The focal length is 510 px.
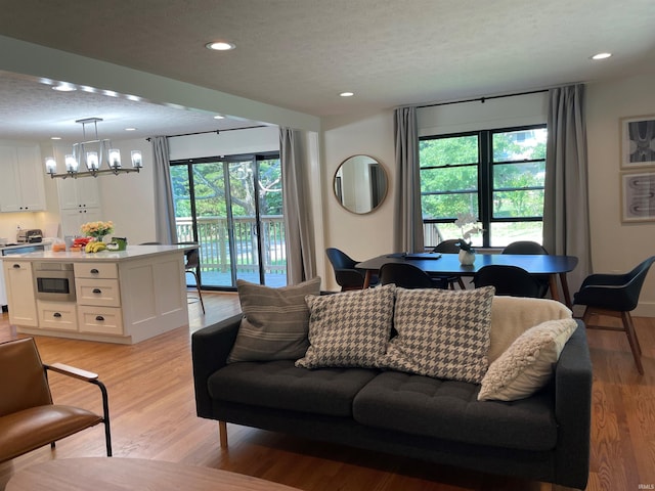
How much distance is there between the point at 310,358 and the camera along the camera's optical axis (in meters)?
2.75

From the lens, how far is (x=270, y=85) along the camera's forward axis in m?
4.53

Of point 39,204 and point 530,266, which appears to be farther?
point 39,204

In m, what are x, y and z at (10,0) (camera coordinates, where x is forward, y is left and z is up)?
(2.48, 1.55, 1.20)

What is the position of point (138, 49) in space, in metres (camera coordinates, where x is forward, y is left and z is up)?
(3.33, 1.24, 1.28)

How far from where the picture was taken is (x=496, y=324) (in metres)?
2.64

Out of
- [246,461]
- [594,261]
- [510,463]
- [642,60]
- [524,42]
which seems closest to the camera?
[510,463]

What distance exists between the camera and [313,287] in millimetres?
3172

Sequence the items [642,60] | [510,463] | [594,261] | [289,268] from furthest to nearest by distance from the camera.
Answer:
[289,268]
[594,261]
[642,60]
[510,463]

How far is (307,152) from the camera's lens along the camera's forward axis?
6.62 metres

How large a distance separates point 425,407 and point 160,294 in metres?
3.78

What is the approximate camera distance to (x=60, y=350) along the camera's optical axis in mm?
4867

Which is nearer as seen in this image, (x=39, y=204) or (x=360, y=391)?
(x=360, y=391)

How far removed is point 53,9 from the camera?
2.61 meters

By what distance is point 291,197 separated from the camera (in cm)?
663

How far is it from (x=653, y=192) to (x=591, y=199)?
21.5 inches

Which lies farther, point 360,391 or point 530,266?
point 530,266

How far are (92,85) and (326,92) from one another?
222 cm

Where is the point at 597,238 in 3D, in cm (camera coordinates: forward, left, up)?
(523, -278, 7)

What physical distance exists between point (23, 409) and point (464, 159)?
15.9 ft

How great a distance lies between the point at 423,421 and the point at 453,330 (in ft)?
1.78

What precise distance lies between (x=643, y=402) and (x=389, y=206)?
3.60m

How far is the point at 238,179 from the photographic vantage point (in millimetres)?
7352
